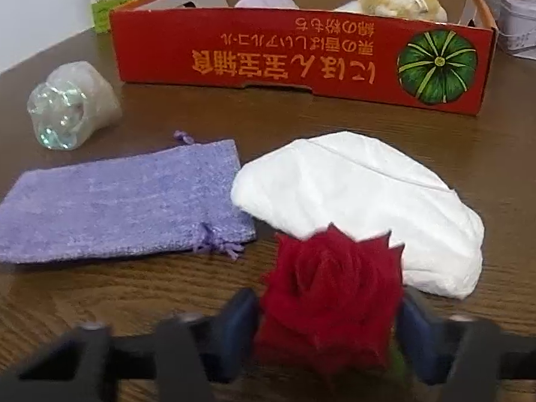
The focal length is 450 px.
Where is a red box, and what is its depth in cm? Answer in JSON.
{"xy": [182, 34], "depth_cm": 34.2}
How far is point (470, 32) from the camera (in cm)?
29.1
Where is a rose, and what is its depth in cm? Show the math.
Position in the image: (332, 297)
Edge pixels: (318, 372), (342, 232)
Size in pixels = sqrt((342 - 318)^2 + (372 - 232)^2) = 142 px
Actual size ≈ 4.3 cm
Depth = focal length * actual size / size in pixels = 450 * 4.3 / 142 = 13.6 cm
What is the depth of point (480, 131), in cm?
31.0
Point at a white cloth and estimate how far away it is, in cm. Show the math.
Position in the image: (355, 183)
Edge pixels: (261, 157), (481, 249)
Size in pixels = sqrt((481 - 261)^2 + (249 - 157)^2) = 238 px
Actual size ≈ 10.8 cm
Depth = focal length * actual size / size in pixels = 450 * 10.8 / 238 = 20.4 cm
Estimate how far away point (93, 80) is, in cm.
27.5
